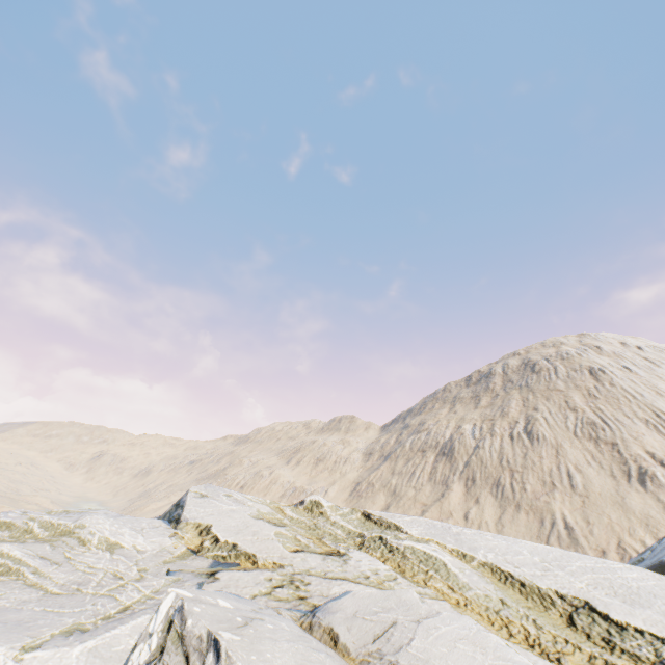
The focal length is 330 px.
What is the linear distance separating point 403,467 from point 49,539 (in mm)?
58405

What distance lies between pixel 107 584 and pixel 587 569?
617 inches

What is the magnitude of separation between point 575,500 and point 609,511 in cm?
341

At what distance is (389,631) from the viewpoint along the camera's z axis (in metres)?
6.66

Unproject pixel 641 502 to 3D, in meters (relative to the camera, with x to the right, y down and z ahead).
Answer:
(33.29, 18.30, 35.81)

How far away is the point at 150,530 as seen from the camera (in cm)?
1218

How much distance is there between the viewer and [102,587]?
836cm

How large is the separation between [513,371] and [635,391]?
83.6ft

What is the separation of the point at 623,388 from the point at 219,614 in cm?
7168

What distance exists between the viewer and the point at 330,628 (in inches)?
263

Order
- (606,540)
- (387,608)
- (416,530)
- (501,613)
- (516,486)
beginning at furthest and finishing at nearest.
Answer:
(516,486) > (606,540) > (416,530) > (501,613) > (387,608)

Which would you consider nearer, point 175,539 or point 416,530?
point 175,539

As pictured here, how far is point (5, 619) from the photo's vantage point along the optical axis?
6.68 meters

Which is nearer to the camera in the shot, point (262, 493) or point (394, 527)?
point (394, 527)

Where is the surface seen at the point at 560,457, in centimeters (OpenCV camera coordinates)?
(3151, 1730, 4594)

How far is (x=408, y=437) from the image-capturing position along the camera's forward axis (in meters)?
73.6

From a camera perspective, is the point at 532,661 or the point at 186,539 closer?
the point at 532,661

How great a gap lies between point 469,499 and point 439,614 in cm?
4565

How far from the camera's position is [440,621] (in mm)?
6836

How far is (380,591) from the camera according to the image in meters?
7.61

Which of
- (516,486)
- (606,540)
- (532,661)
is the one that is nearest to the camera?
(532,661)

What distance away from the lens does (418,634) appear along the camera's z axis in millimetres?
6516

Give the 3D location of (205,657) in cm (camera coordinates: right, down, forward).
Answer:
(-177, 453, 464)
